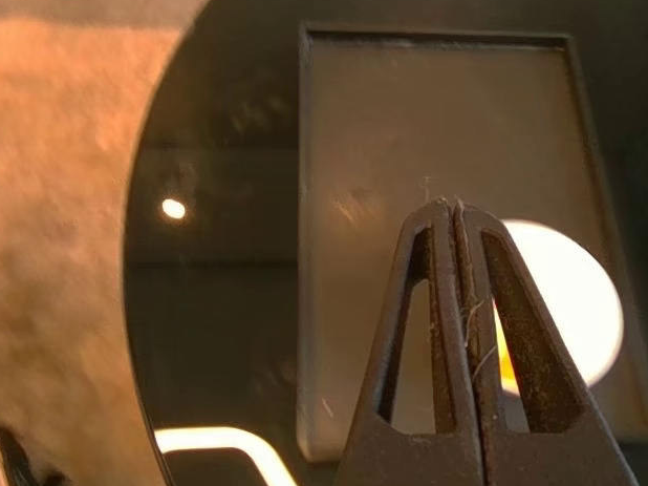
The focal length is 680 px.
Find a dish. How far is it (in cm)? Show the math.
Pixel: (577, 307)
Edge pixels: (545, 226), (613, 363)
Span in the image = √((613 − 545)² + (363 − 226)²) = 153 px
Physical span ≈ 10.3 cm
Depth = focal length × physical span / span in the image = 680 × 10.3 / 153 = 45.8 cm
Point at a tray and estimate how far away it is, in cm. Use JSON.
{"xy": [397, 139], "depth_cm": 55.4}
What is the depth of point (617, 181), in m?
0.557
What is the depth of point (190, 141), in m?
0.538
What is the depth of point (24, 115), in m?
1.043
